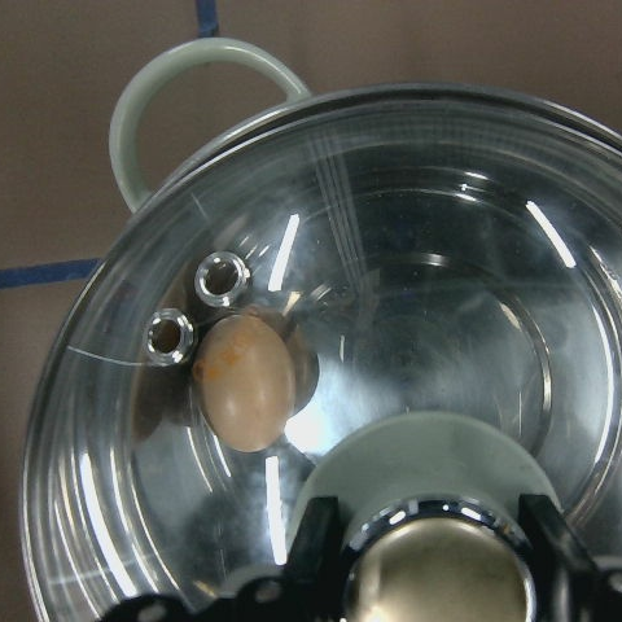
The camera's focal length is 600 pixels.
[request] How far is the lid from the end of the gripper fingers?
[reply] 15 cm.
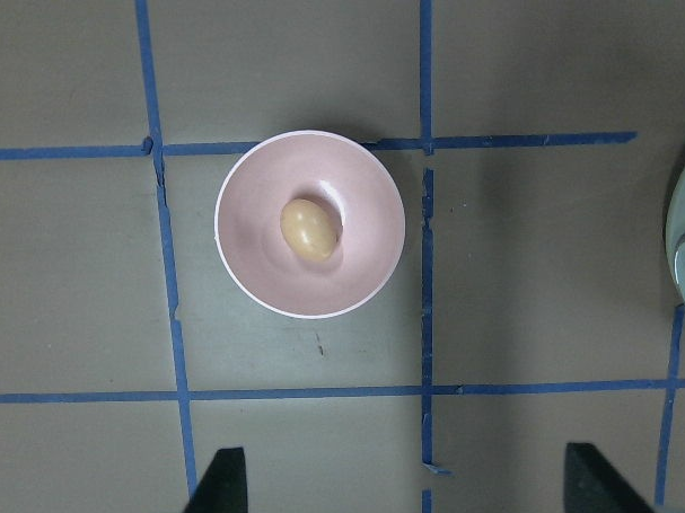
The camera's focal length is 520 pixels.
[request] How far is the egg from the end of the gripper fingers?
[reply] 30 cm.
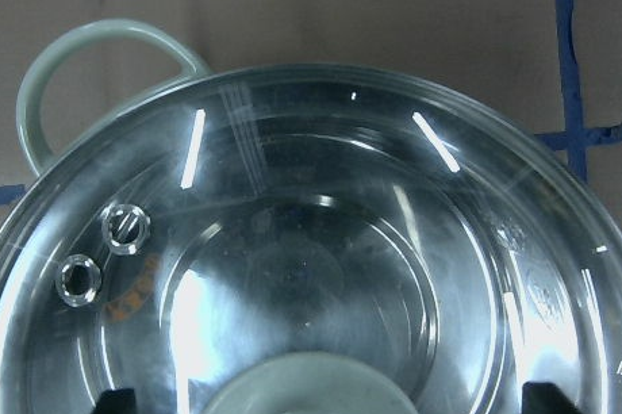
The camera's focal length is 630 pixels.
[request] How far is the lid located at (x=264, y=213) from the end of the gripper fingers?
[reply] 14 cm.
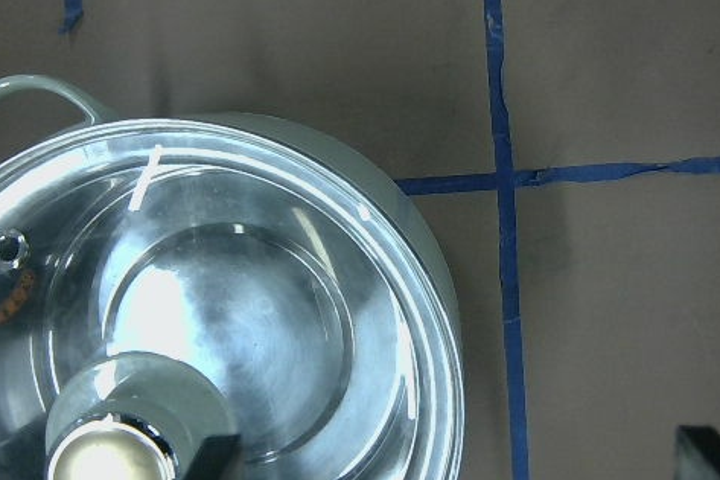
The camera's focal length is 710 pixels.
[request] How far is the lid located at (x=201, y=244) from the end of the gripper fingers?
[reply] 25 cm.
